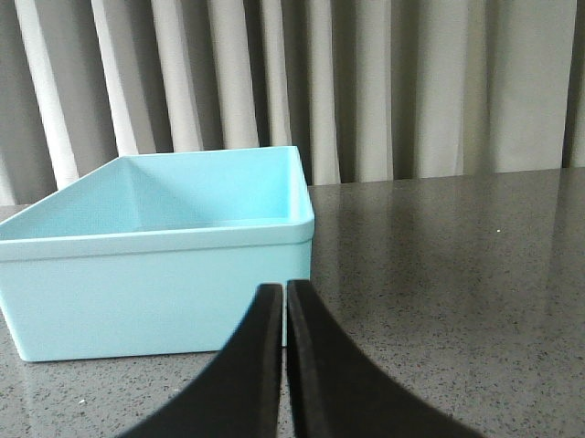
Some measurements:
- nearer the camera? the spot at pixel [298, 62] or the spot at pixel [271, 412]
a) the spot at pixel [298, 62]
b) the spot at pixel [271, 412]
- b
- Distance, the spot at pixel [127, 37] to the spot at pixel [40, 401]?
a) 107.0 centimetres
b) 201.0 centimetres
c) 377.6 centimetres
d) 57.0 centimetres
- d
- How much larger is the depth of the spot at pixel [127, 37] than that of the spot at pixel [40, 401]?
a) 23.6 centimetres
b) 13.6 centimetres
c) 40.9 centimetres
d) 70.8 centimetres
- c
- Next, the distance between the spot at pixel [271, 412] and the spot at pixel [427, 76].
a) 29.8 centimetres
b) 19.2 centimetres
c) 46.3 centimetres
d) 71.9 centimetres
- d
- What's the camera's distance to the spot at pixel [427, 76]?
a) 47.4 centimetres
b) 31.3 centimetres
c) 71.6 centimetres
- c
